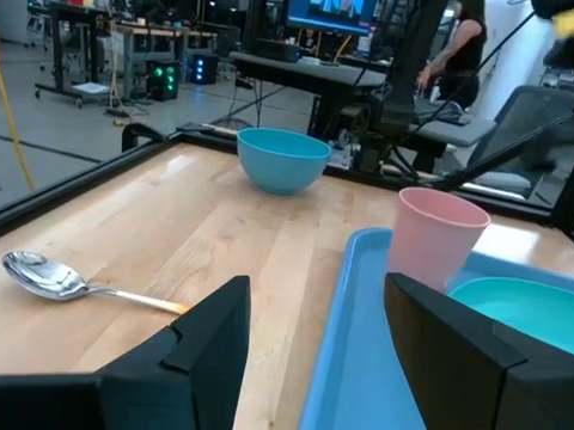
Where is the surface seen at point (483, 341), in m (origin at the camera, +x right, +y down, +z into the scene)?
(0.034, 0.022, 0.066)

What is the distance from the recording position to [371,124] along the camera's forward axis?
701 millimetres

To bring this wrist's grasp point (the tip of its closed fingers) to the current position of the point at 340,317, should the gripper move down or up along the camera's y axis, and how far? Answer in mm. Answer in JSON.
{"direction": "down", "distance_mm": 70}

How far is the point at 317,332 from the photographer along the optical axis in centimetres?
34.1

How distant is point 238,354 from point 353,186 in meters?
0.65

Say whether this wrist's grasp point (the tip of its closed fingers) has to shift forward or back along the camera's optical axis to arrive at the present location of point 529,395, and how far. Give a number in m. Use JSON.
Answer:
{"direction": "back", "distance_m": 0.057}

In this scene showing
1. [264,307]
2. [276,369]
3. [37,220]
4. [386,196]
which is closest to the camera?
[276,369]

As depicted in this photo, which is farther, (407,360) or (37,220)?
(37,220)

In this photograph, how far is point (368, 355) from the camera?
32.6cm

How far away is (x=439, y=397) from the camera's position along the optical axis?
7.7 cm

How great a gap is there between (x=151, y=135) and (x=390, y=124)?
43.2cm

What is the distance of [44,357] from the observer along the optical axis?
264mm

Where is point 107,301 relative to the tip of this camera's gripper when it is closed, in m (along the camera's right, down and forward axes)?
(-0.163, 0.055, 0.219)

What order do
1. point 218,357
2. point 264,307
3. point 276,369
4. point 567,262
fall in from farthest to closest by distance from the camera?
point 567,262 > point 264,307 > point 276,369 > point 218,357

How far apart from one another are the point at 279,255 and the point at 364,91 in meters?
0.89

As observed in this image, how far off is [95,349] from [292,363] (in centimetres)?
14.9

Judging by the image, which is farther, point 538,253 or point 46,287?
point 538,253

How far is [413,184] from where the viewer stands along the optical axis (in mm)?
746

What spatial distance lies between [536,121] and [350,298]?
185.2 cm

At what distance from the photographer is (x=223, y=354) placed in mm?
75

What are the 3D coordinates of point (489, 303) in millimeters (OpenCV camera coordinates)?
(221, 97, 423)

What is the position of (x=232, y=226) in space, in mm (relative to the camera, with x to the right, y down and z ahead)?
(-70, 15, 494)

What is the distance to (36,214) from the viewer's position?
0.42 meters

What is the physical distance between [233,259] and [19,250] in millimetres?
210

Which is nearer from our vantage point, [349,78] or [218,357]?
[218,357]

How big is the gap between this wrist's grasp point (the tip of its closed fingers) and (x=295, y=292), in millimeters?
287

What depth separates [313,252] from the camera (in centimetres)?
47.0
